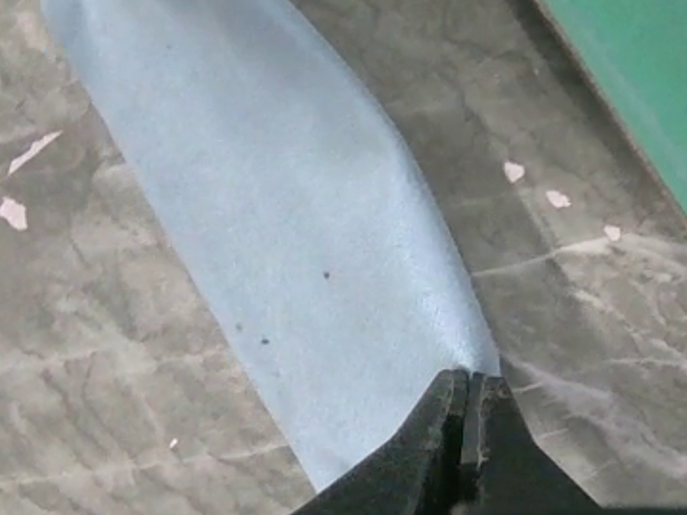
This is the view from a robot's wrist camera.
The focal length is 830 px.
When the point at [69, 157] and the point at [370, 92] are compared by camera distance, the farther is the point at [69, 157].
Going straight from the point at [429, 31] to the point at [464, 8] covers 9 millimetres.
The camera sees the point at [22, 489] at a depth of 220 millimetres.
Along the camera's viewing axis, the point at [429, 31] is 177 millimetres out.
The distance between the lens and the point at [645, 232] is 161 millimetres.
